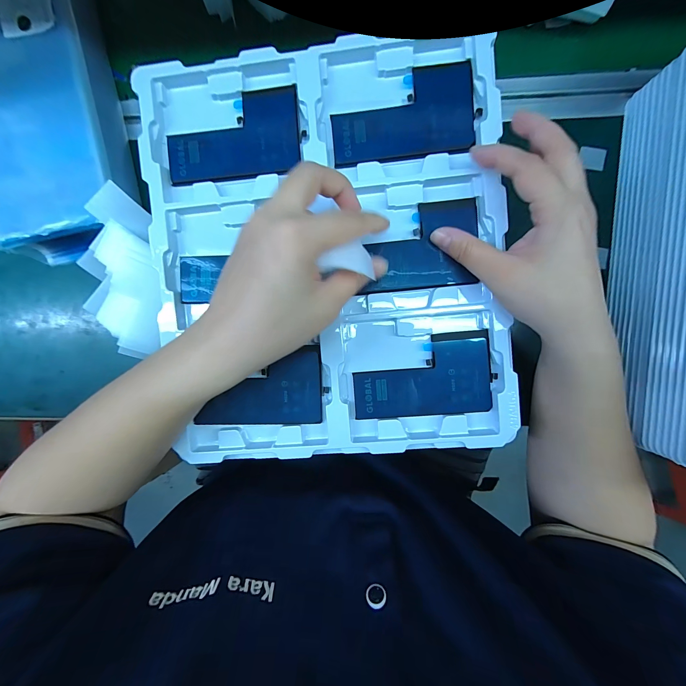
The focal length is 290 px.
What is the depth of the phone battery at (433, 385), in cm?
23.6
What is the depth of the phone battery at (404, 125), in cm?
22.8
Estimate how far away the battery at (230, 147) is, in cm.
23.7
